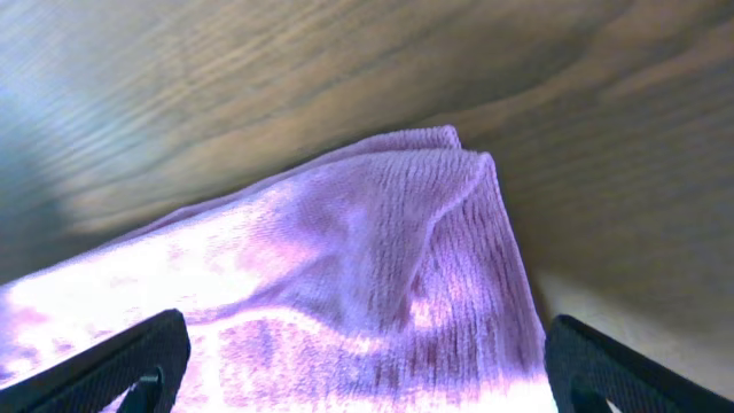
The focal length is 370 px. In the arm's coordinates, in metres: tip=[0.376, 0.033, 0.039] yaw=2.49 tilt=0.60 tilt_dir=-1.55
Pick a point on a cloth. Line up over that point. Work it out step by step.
Cloth: at (340, 274)
Where the gripper would land: (399, 313)
Gap right in the image ≈ -0.023 m
Gap up in the image ≈ 0.011 m
Image right, in the arm's axes = (cos(yaw), sin(yaw)) = (cos(2.49), sin(2.49)) = (-0.795, 0.606)
Image up, in the arm's axes = (-sin(yaw), cos(yaw)) = (-0.606, -0.795)
Move = gap right × image right + gap up × image up = -0.023 × (-0.795, 0.606) + 0.011 × (-0.606, -0.795) = (0.012, -0.023) m
Target = tip + move = (0.376, 0.033) + (0.012, -0.023) = (0.388, 0.010) m
Distance to move = √(0.012² + (-0.023)²) = 0.026 m
Lined up before the move (within 0.02 m)? 0.026 ≥ 0.02, so no
